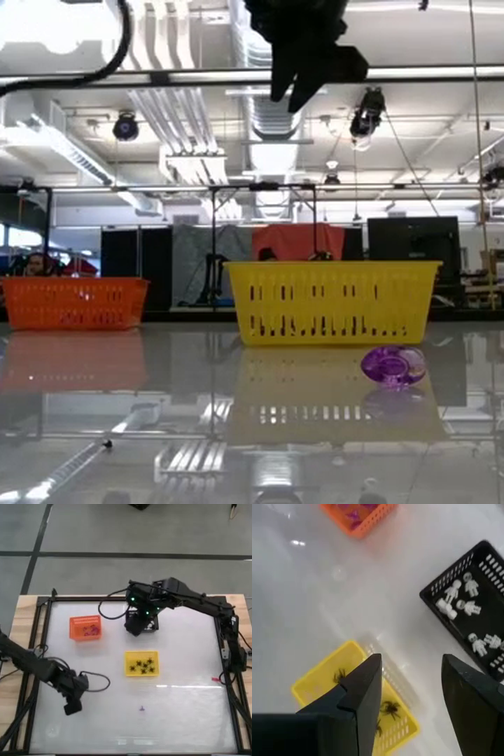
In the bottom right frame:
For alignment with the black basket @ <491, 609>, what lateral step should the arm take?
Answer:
13 cm right
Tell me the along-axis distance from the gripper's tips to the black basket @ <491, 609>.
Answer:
23 cm
